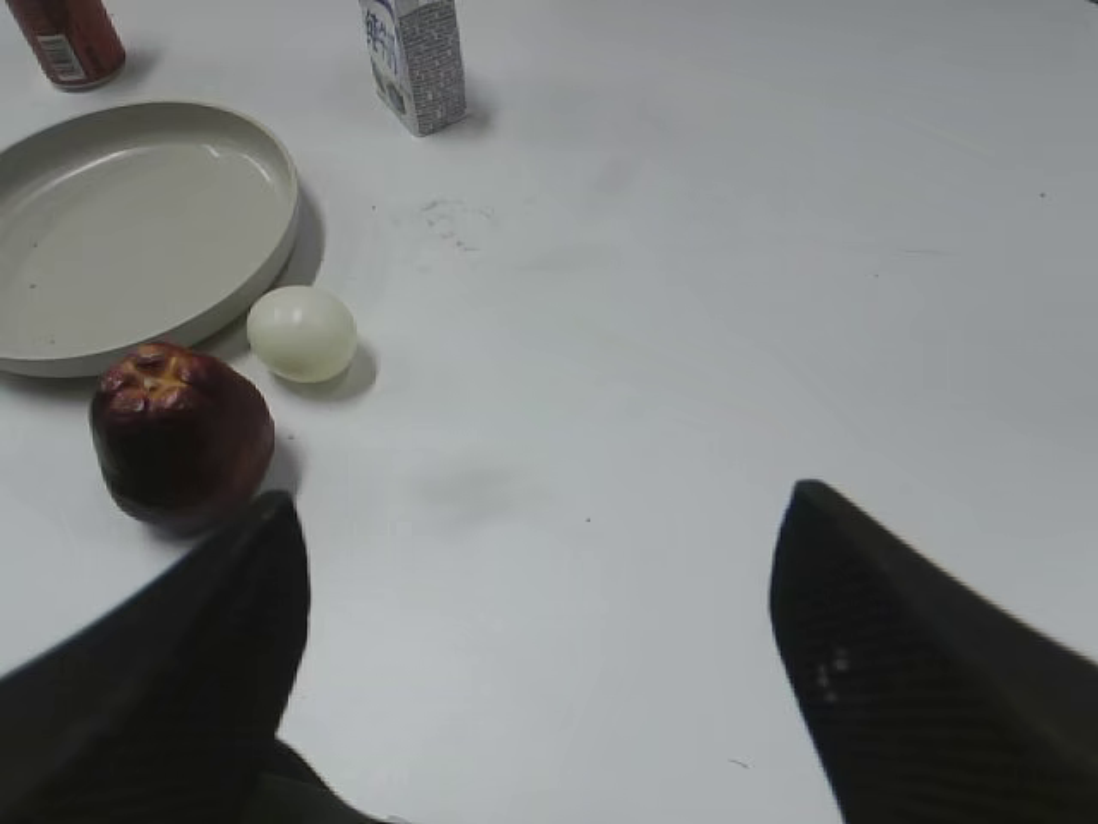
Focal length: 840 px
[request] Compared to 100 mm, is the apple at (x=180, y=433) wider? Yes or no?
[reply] no
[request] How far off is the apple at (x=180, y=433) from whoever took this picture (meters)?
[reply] 0.31 m
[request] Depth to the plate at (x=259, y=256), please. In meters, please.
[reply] 0.45 m
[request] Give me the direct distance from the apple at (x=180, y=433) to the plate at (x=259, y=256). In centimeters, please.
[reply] 17 cm
